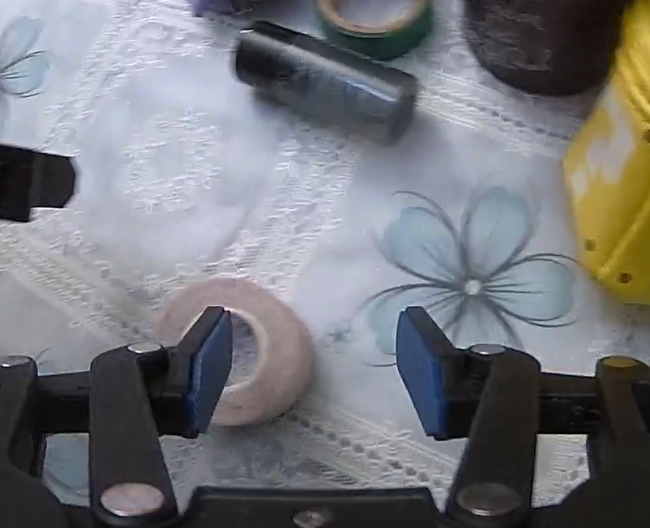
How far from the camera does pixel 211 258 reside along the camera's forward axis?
0.749 feet

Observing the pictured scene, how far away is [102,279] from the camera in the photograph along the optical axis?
0.233 m

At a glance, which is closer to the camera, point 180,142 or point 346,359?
point 346,359

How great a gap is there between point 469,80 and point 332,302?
0.103 m

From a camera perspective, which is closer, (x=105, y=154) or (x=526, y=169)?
(x=526, y=169)

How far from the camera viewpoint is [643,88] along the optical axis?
0.138 meters

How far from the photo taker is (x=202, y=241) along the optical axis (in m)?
0.231

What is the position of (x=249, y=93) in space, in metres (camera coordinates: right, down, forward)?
(-0.031, -0.070, 0.243)

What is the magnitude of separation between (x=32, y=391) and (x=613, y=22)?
19.0 centimetres

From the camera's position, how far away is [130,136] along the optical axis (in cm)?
24.7

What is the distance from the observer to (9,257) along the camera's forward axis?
0.243 metres

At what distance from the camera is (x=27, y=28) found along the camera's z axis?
0.275 metres

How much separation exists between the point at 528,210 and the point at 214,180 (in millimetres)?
122

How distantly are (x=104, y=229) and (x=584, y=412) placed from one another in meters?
0.202

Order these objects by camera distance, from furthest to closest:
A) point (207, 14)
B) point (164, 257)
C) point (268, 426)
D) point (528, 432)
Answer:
point (207, 14)
point (164, 257)
point (268, 426)
point (528, 432)

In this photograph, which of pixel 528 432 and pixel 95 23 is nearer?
pixel 528 432

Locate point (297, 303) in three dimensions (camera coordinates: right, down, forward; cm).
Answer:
(-1.0, 1.4, 21.9)

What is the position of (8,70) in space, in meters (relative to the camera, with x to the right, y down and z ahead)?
(-0.163, -0.095, 0.270)

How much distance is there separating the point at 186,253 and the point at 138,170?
0.044 metres

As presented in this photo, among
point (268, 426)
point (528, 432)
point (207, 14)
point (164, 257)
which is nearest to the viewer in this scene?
point (528, 432)

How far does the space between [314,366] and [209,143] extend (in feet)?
0.325

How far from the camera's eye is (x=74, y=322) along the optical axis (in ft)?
0.755

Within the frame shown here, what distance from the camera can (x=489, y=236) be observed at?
214mm
